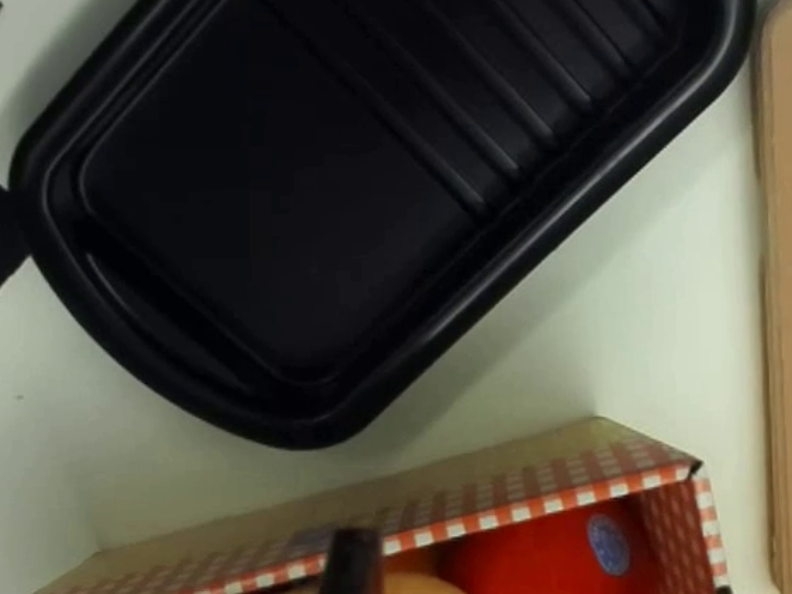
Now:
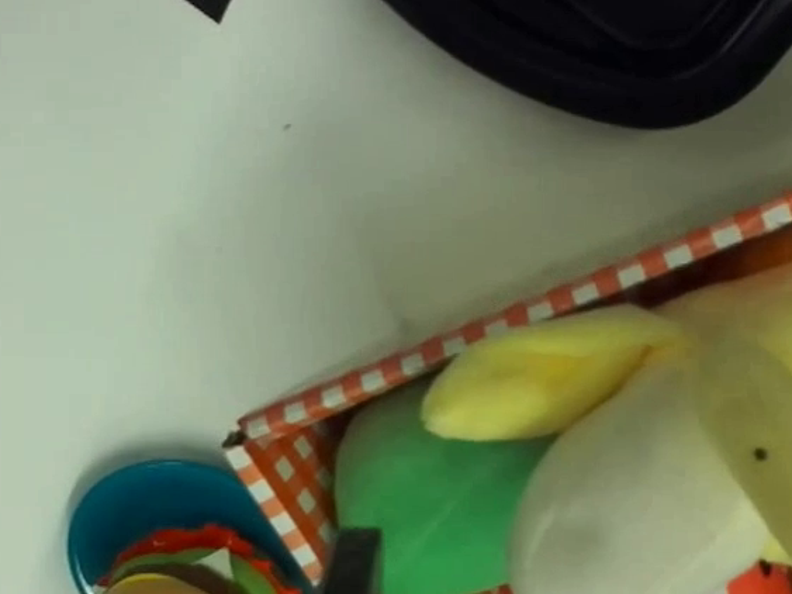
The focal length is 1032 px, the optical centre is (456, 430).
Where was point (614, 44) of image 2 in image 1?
[268, 384]
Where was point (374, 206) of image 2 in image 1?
[85, 462]
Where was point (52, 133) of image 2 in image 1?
out of view
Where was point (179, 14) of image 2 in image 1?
out of view
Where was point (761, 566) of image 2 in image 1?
out of view
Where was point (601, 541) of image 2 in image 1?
out of view
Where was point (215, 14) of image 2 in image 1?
out of view
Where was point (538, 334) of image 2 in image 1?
out of view
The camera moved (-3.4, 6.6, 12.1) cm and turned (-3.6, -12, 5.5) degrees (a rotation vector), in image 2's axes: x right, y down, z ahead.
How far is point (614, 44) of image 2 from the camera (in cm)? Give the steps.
In image 1: (268, 384)
Lens distortion: small
Corrected for the turn = (268, 384) rotated by (3.6, 12, -5.5) degrees = (479, 328)
Disparity in y = 328 - 44 = 284 px
Pixels from centre = 328 - 430 = -102 px
Depth = (focal length × move down - pixels from centre × move ahead) / disparity = (1032 × 6.6 - (-102) × 12.1) / 284 = (6811.2 - (-1234.2)) / 284 = 8045.4 / 284 = 28.3 cm
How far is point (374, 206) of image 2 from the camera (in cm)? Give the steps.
In image 1: (85, 462)
Lens distortion: small
Corrected for the turn = (85, 462) rotated by (3.6, 12, -5.5) degrees = (317, 421)
Disparity in y = 421 - 206 = 215 px
Pixels from centre = 421 - 430 = -9 px
Depth = (focal length × move down - pixels from centre × move ahead) / disparity = (1032 × 6.6 - (-9) × 12.1) / 215 = (6811.2 - (-108.9)) / 215 = 6920.1 / 215 = 32.2 cm
